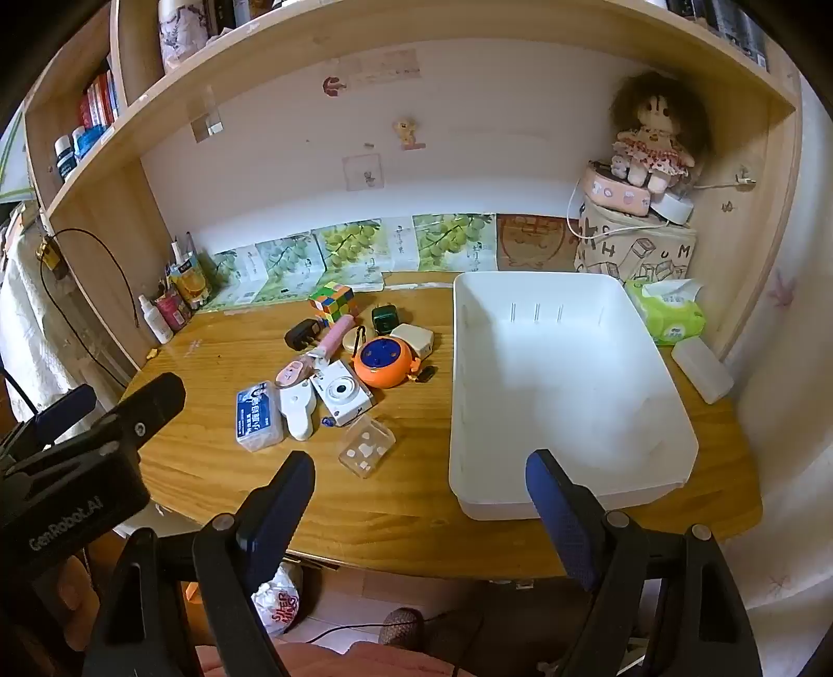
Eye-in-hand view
[request] Quick check: is the orange round toy less than 40 millimetres wide? Answer yes or no.
[reply] no
[request] If the orange round toy stays put, which way does the white bin located at (559, 367) go to reach it, right or left?
[reply] left
